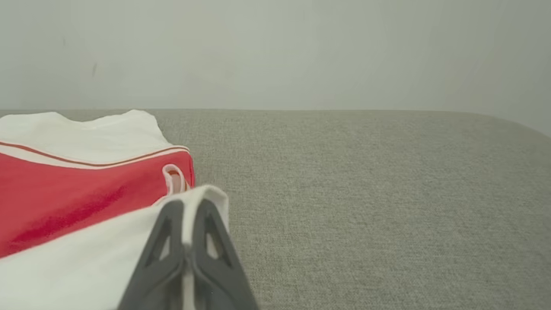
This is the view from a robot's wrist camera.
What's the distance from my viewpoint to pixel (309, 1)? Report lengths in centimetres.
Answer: roughly 50.2 cm
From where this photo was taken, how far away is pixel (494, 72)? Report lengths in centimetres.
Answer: roughly 58.0 cm
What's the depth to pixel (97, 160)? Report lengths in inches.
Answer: roughly 9.6 in
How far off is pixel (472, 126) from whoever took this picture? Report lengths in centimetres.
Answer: roughly 40.1 cm
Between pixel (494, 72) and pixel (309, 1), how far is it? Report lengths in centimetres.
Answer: roughly 27.6 cm
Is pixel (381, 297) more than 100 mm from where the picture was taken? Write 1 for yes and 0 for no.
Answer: 1
